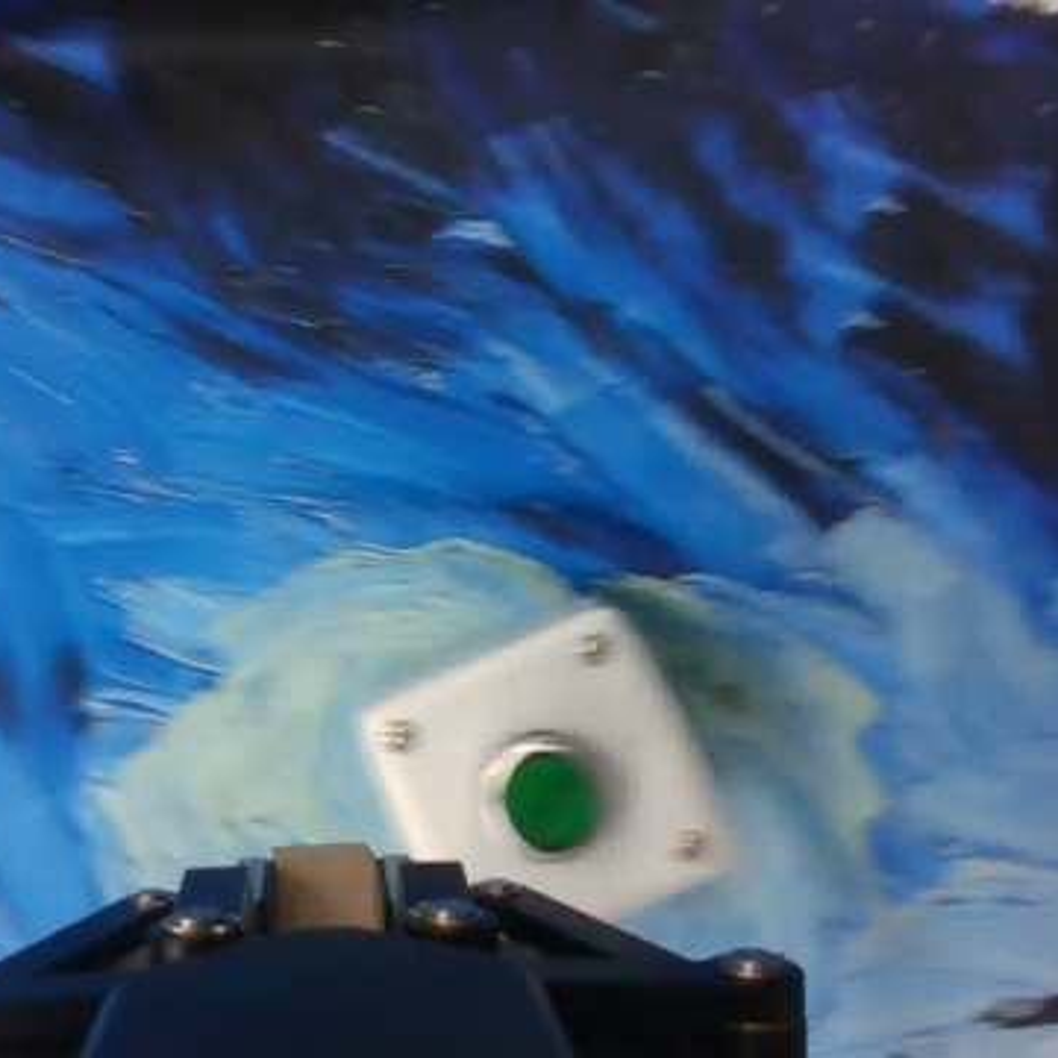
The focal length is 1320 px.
(1) narrower than 4 cm, the green round button?
(a) No (b) Yes
Solution: b
